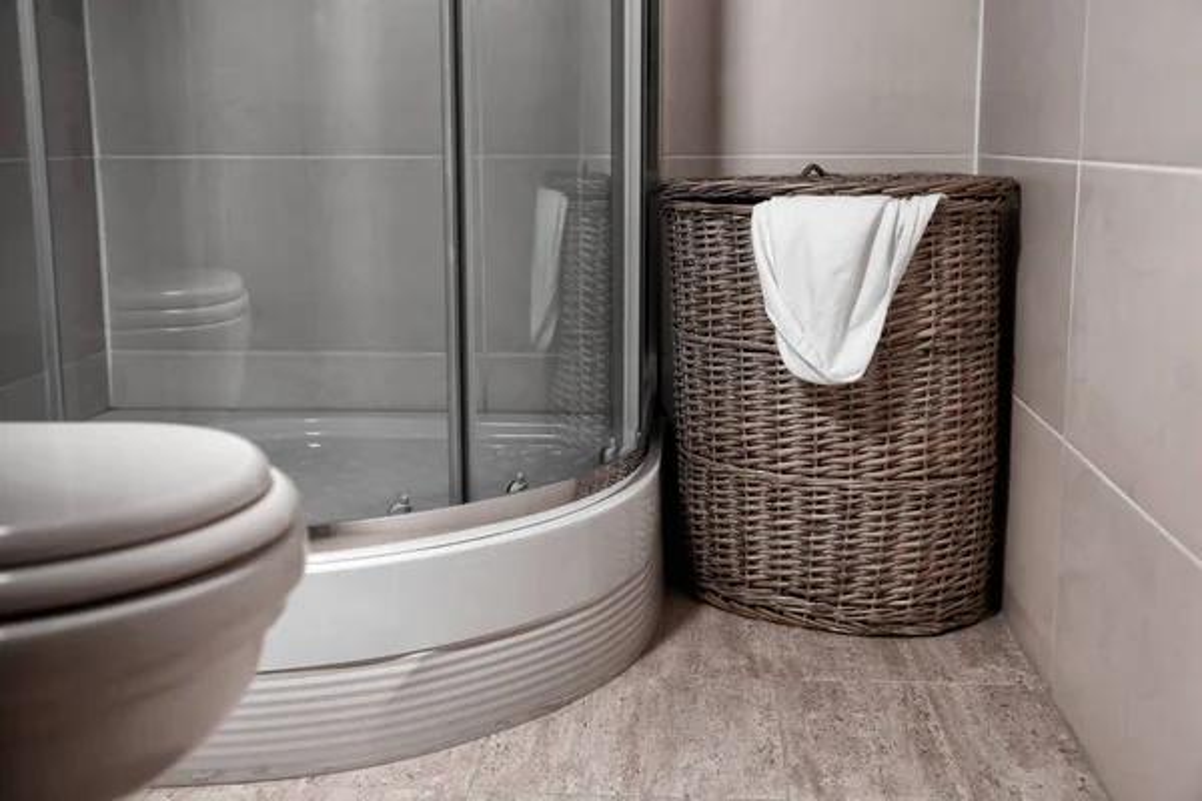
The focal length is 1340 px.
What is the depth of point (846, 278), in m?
1.592
